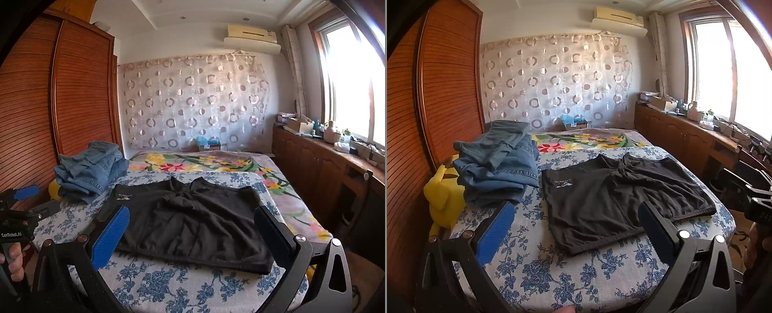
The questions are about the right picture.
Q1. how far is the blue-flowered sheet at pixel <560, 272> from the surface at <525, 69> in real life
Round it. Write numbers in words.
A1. two hundred twenty centimetres

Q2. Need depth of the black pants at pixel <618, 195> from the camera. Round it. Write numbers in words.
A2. thirty-one centimetres

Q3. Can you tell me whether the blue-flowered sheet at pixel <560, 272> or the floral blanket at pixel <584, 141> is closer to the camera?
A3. the blue-flowered sheet

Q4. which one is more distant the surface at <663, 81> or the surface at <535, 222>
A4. the surface at <663, 81>

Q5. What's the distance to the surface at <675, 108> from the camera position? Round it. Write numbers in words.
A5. one hundred fifty-three centimetres

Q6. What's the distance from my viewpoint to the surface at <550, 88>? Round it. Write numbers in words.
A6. one hundred eighty-eight centimetres

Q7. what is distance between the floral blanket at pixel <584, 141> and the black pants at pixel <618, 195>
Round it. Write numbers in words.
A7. one hundred two centimetres

